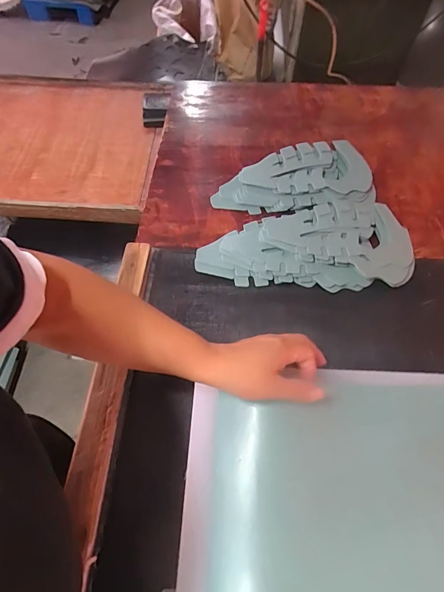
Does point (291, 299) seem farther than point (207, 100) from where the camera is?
No

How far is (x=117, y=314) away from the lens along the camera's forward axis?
326 mm

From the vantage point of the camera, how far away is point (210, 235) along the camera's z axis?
525 mm

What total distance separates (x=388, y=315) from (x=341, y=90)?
0.463 metres

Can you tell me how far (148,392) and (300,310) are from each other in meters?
0.207

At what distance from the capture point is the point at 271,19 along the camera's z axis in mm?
1859

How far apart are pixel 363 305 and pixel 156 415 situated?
0.284m

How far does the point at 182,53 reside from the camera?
182.6cm

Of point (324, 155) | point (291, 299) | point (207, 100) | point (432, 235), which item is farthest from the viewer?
point (207, 100)

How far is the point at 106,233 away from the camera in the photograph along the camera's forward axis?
84.9 centimetres

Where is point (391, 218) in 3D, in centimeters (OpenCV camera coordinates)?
(24.4, -11.1, 51.9)

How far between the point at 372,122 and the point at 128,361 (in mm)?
604

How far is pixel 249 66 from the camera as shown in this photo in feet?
7.466

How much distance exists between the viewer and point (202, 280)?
0.480 metres

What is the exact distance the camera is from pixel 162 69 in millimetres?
1782

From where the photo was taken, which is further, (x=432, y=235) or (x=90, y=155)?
(x=90, y=155)

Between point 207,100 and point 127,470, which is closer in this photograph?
point 127,470

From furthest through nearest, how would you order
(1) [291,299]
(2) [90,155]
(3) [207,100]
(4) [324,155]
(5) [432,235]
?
(2) [90,155] > (3) [207,100] > (4) [324,155] > (5) [432,235] > (1) [291,299]

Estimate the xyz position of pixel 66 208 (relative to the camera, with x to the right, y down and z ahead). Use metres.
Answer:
(-0.355, -0.200, 0.827)

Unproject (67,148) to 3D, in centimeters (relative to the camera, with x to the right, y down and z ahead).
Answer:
(-40.8, -39.1, 95.5)

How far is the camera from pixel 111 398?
38.7cm

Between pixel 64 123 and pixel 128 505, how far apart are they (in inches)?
39.89

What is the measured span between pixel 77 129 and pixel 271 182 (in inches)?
28.06
